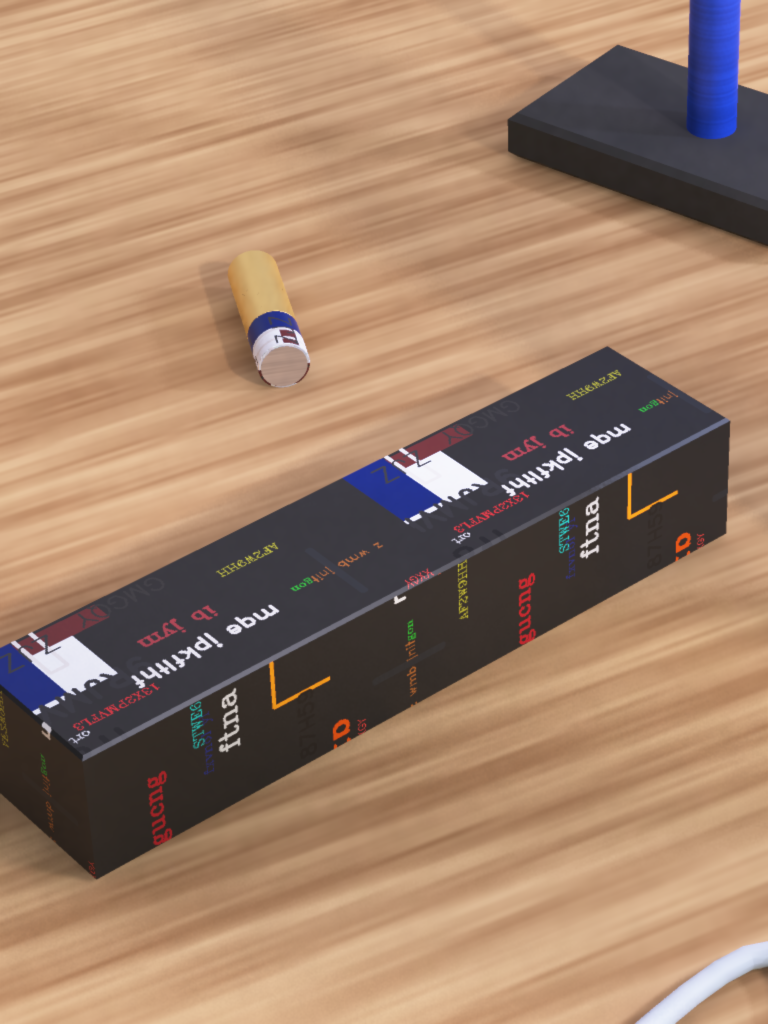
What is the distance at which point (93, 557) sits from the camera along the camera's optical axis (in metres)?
0.812

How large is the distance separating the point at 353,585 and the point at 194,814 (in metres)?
0.064

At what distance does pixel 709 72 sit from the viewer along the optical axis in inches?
36.58

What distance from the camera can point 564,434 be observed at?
2.576 ft

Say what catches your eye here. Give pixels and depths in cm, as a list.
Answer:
- battery (268, 319): 87.3 cm

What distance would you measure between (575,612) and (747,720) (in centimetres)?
5.6

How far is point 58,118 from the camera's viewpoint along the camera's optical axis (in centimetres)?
99.6

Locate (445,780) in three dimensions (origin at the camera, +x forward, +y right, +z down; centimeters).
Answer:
(73.8, 1.4, 6.2)

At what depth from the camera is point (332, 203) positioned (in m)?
0.949

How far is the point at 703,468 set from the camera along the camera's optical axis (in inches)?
31.13

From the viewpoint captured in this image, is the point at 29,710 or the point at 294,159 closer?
the point at 29,710

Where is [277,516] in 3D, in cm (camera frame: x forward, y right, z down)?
(76.2, -2.5, 0.1)

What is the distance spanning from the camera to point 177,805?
720 mm

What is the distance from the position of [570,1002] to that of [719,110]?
344 mm

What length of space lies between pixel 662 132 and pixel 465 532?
0.233 metres

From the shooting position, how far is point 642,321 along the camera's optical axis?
2.925ft

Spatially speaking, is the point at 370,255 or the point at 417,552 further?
the point at 370,255

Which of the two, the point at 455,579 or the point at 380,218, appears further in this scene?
the point at 380,218
